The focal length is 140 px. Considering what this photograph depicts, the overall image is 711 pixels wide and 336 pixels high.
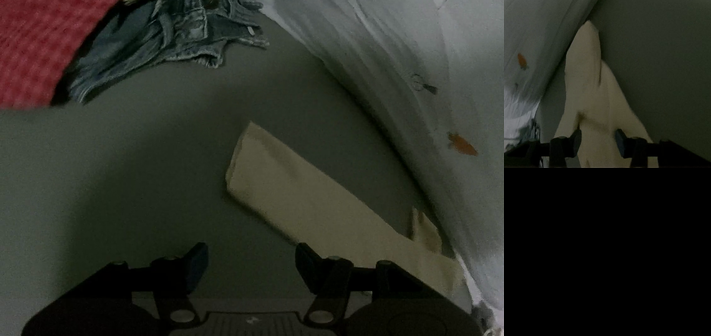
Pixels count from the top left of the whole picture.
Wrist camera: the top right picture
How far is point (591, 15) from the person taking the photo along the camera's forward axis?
347mm

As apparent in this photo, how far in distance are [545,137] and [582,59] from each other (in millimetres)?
431

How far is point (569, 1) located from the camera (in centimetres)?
28.1

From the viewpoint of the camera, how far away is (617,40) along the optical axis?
24.3cm

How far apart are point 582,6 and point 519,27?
0.562 ft

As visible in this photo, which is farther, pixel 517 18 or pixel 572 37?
pixel 572 37

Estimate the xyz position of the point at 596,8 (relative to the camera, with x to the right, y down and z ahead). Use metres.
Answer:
(-0.028, -0.207, 0.333)

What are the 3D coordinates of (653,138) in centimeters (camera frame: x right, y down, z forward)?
(5.8, 6.7, 15.2)

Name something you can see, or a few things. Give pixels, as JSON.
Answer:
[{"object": "cream garment", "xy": [594, 103]}]

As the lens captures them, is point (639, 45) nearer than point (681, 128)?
No

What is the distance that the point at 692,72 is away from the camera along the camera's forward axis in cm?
13.1

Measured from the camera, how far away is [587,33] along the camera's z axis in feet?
0.762

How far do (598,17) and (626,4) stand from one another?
0.099 metres

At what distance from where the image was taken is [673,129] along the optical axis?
0.443 feet

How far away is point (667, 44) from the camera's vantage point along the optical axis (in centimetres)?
16.1

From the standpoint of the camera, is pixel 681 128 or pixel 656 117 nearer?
pixel 681 128

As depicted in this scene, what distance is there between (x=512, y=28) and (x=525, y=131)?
2.358 feet

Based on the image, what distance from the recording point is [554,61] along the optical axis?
0.425 metres
